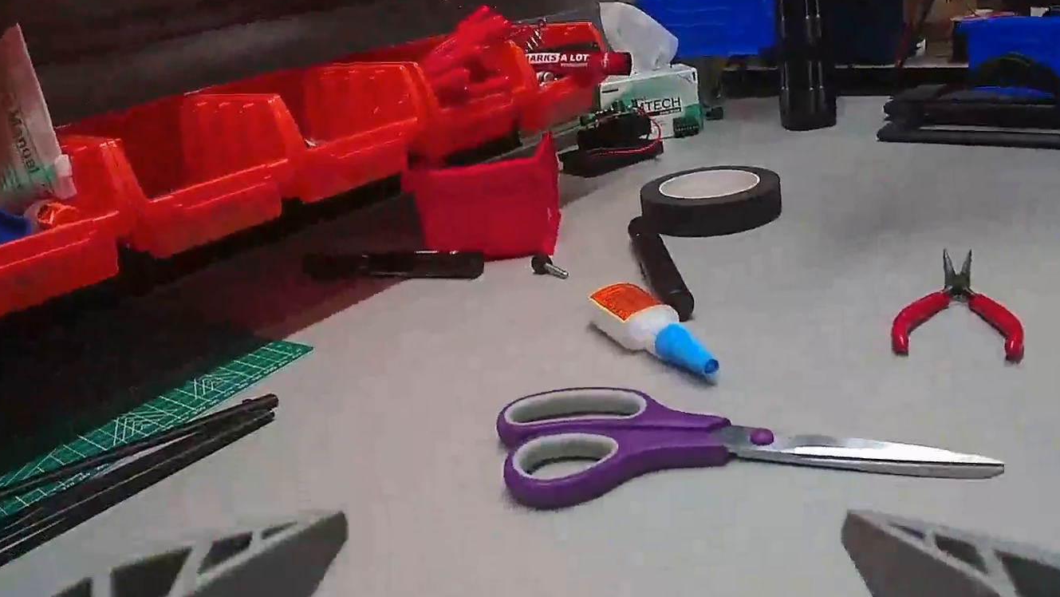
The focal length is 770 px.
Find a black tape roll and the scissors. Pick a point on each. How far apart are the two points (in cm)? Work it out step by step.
Black tape roll: at (708, 202), depth: about 57.1 cm
Scissors: at (616, 433), depth: about 32.8 cm
Difference in the image plane: about 15.4 cm
Depth difference = 57.1 - 32.8 = 24.3 cm
Distance = sqrt(difference in the image plane^2 + depth difference^2) = sqrt(15.4^2 + 24.3^2) = 28.8 cm
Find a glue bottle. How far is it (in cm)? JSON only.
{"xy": [630, 312], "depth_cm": 41.7}
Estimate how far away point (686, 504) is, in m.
0.297
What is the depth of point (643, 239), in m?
0.541
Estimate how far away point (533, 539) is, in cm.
29.0
